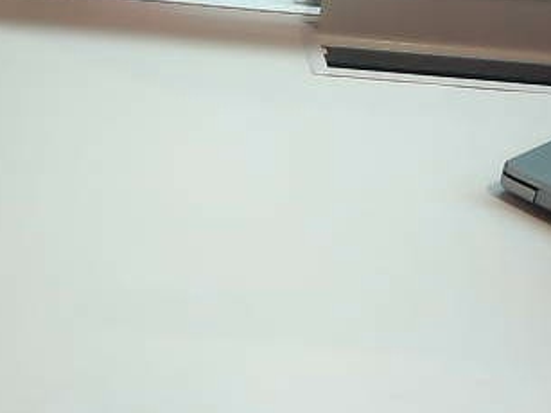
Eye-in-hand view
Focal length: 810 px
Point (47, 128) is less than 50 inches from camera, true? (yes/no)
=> yes
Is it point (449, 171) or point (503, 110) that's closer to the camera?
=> point (449, 171)
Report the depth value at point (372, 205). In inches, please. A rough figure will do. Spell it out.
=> twenty inches
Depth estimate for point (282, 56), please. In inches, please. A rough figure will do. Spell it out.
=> twenty-eight inches
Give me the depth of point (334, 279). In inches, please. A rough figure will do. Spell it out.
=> seventeen inches
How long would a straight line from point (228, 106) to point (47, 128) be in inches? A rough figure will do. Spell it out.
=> five inches
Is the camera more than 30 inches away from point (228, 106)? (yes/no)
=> no
